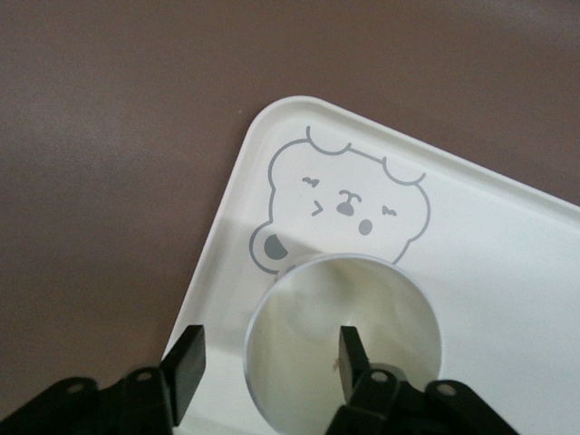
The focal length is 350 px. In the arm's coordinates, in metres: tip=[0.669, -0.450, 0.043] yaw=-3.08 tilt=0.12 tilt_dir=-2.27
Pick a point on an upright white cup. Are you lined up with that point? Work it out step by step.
Upright white cup: at (304, 362)
Going straight down, the gripper lands at: (270, 344)
Offset right in the image ≈ 0.018 m
Offset up in the image ≈ -0.013 m
Image right, in the arm's axes = (cos(yaw), sin(yaw)) = (cos(-3.08), sin(-3.08)) = (-0.998, -0.062)
Image up, in the arm's axes = (-sin(yaw), cos(yaw)) = (0.062, -0.998)
Move = offset right × image right + offset up × image up = 0.018 × (-0.998, -0.062) + (-0.013) × (0.062, -0.998) = (-0.019, 0.012) m
Target = tip + move = (0.669, -0.450) + (-0.019, 0.012) = (0.650, -0.438) m
Distance to move = √((-0.019)² + 0.012²) = 0.022 m
Lined up (within 0.02 m)? 0.022 ≥ 0.02, so no
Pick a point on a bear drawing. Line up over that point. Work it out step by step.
Bear drawing: at (344, 204)
Going straight down, the gripper lands at: (270, 344)
Offset right in the image ≈ 0.047 m
Offset up in the image ≈ 0.071 m
Image right, in the arm's axes = (cos(yaw), sin(yaw)) = (cos(-3.08), sin(-3.08)) = (-0.998, -0.062)
Image up, in the arm's axes = (-sin(yaw), cos(yaw)) = (0.062, -0.998)
Move = offset right × image right + offset up × image up = 0.047 × (-0.998, -0.062) + 0.071 × (0.062, -0.998) = (-0.043, -0.074) m
Target = tip + move = (0.669, -0.450) + (-0.043, -0.074) = (0.626, -0.524) m
Distance to move = √((-0.043)² + (-0.074)²) = 0.086 m
Lined up before moving (within 0.02 m)? 0.086 ≥ 0.02, so no
